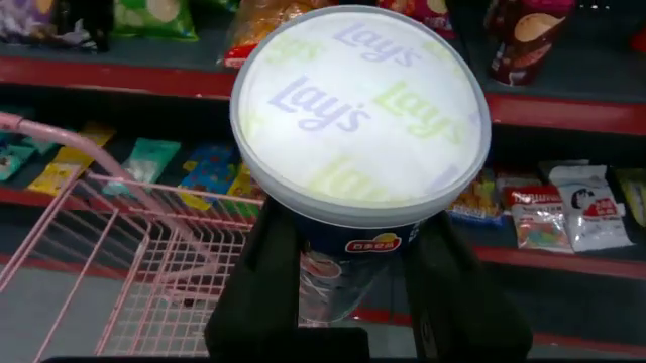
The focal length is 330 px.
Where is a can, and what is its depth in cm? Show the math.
Position in the image: (535, 16)
Edge pixels: (502, 23), (550, 48)
Apparent size = sqrt((550 - 502)^2 + (48 - 23)^2) = 54 px
Actual size: about 7.3 cm
Distance = focal length * actual size / apparent size = 330 * 7.3 / 54 = 44.6 cm
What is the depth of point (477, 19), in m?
0.616
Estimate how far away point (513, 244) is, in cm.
77.7
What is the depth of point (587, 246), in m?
0.769
